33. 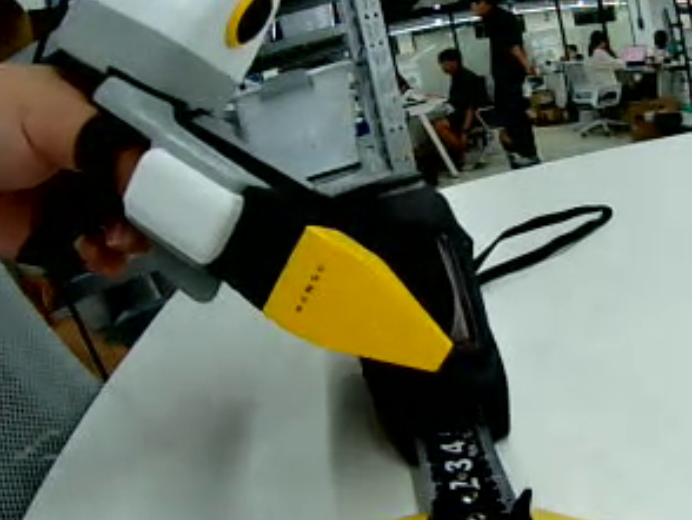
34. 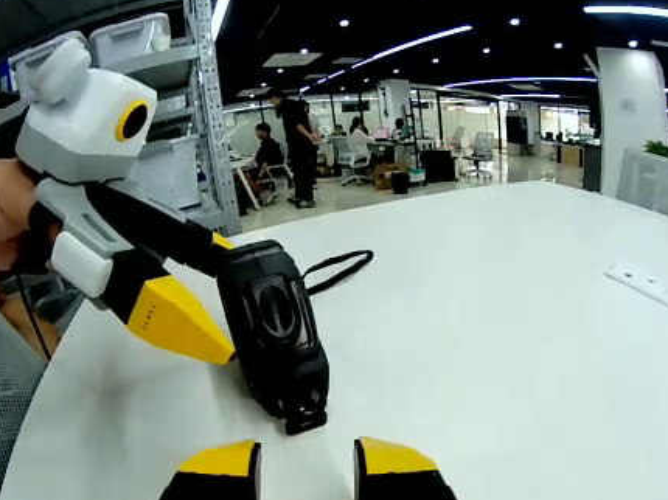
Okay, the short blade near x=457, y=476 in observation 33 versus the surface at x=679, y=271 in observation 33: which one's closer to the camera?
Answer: The short blade near x=457, y=476 in observation 33 is the nearer one.
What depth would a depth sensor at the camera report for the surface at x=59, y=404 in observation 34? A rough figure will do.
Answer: 0.17 meters, roughly.
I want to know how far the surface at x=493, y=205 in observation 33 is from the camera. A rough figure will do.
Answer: 0.42 meters or so.
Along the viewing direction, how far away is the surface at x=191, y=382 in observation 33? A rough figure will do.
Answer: The surface at x=191, y=382 in observation 33 sits about 0.27 meters away.
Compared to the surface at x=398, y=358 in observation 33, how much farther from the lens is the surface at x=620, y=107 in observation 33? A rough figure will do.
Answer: Around 4.02 meters deeper.
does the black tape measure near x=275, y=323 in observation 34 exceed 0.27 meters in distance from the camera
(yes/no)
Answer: no
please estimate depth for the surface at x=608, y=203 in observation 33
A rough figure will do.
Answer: Close to 0.34 meters.
